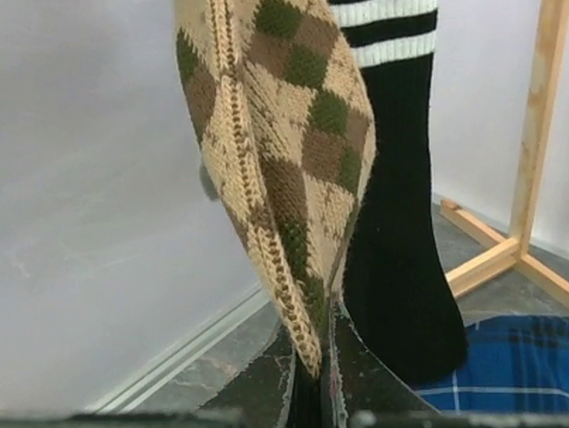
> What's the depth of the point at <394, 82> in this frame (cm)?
24.0 centimeters from the camera.
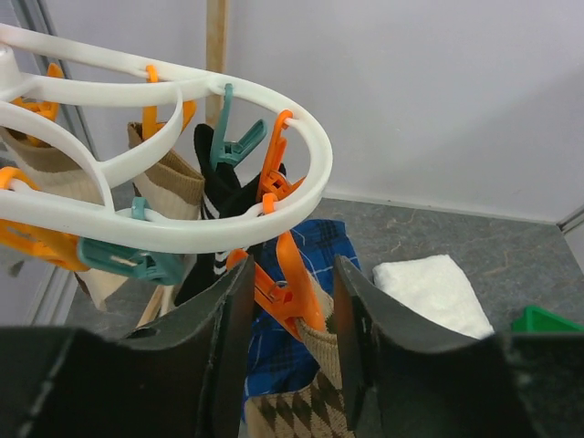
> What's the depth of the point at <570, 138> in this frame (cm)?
73.0 centimeters from the camera.
